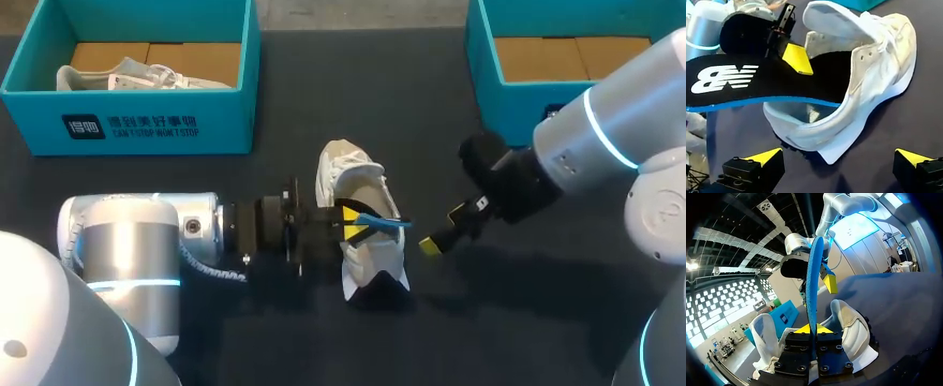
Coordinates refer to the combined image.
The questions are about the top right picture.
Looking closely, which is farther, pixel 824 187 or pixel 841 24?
pixel 824 187

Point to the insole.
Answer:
(756,88)

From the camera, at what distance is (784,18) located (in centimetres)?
18.6

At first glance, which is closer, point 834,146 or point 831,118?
point 831,118

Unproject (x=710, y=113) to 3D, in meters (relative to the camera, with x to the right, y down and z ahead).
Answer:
(-0.412, 0.065, 0.500)

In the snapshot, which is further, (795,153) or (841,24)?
(795,153)

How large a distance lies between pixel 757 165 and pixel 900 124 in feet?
0.623

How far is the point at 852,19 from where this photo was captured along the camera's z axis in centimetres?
14.5

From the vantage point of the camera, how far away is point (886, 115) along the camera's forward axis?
207mm

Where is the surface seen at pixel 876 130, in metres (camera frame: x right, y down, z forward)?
(0.087, 0.049, 0.203)

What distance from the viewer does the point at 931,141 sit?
6.07 inches

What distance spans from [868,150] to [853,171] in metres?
0.036

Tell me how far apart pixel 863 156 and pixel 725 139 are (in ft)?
1.206

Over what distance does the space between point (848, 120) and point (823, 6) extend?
129mm

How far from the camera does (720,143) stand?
0.372 metres

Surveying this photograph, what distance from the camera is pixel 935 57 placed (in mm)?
205

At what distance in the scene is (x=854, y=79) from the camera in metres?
0.148

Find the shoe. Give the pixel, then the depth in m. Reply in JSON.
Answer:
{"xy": [884, 62], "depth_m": 0.170}

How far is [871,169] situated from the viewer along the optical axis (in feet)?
0.587
